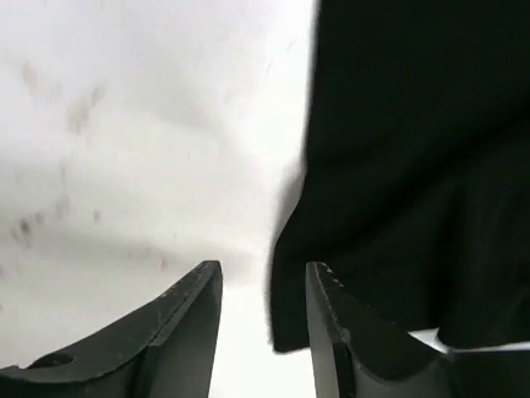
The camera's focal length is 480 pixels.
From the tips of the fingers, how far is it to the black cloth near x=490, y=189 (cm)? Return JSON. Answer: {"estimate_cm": 11.5}
